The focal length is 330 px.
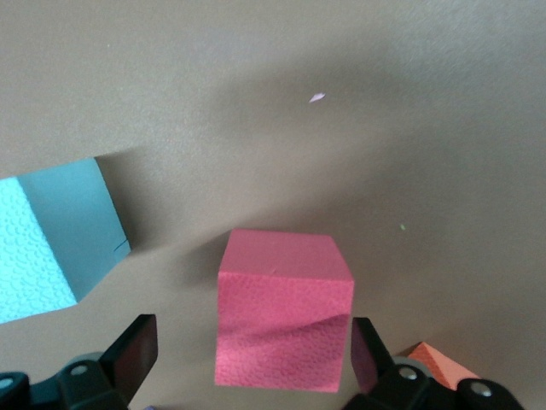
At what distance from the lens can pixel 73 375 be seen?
0.101 metres

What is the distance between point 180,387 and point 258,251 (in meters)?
0.133

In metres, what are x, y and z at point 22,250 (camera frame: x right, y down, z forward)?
(-0.104, 0.017, 0.135)

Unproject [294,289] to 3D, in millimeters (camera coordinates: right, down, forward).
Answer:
(8, 35, 144)

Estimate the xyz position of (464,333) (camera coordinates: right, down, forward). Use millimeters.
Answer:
(127, 84, 220)

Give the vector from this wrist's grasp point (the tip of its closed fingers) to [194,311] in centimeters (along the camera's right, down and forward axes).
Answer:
(-4.2, 0.4, 4.9)

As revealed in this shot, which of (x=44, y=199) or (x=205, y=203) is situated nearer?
(x=44, y=199)

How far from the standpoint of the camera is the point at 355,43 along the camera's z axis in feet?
0.565

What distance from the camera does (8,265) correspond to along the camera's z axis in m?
0.136

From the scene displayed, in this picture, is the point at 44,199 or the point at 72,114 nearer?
the point at 44,199

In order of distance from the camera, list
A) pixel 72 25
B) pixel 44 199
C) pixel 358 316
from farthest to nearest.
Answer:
pixel 358 316 → pixel 72 25 → pixel 44 199

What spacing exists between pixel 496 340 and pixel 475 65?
177 millimetres

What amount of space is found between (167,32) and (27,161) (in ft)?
0.355

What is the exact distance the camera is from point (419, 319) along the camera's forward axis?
0.217 m

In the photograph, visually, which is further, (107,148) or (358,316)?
(358,316)

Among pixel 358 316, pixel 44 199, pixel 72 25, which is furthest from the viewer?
pixel 358 316

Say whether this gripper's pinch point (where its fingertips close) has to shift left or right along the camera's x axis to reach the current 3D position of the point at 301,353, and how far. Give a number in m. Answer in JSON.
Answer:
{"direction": "right", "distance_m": 0.022}

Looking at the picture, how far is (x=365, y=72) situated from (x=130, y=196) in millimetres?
150

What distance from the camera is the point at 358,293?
211mm

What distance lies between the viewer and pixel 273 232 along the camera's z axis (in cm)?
19.7

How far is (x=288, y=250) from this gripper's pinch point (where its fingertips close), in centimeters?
4.5

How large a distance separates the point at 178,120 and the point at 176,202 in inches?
1.82

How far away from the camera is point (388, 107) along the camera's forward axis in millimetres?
181

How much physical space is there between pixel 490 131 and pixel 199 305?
0.663 ft

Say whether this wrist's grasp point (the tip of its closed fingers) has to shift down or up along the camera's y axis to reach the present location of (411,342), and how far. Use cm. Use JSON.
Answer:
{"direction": "down", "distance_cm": 2.8}

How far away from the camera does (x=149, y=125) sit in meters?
0.182

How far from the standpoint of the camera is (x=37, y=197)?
13.6cm
